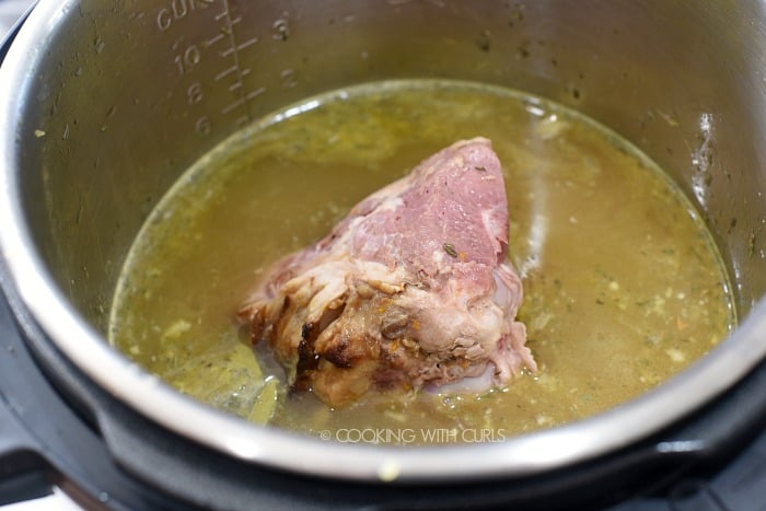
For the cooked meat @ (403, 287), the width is 9.0 cm.
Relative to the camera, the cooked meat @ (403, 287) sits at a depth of 43.4 cm.
